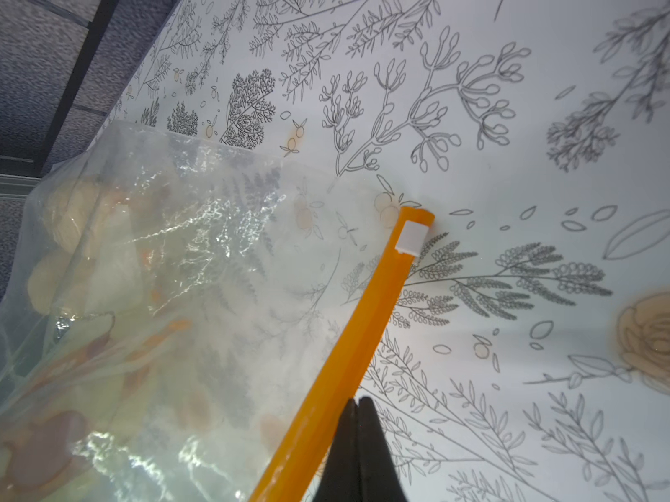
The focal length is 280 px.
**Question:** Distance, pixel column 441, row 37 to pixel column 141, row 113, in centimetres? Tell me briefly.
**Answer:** Pixel column 441, row 37 and pixel column 141, row 113 sit about 32.1 cm from each other.

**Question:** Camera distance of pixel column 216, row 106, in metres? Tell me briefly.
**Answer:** In camera coordinates, pixel column 216, row 106 has a depth of 0.226 m.

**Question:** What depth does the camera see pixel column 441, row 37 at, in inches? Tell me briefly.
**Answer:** Seen from the camera, pixel column 441, row 37 lies at a depth of 4.6 in.

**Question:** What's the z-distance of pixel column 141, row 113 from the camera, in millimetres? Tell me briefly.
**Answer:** The camera sees pixel column 141, row 113 at a depth of 314 mm.

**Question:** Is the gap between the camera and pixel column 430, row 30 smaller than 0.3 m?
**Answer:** yes

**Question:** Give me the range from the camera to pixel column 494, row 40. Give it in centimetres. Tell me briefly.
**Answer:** The distance between the lens and pixel column 494, row 40 is 10.5 cm.

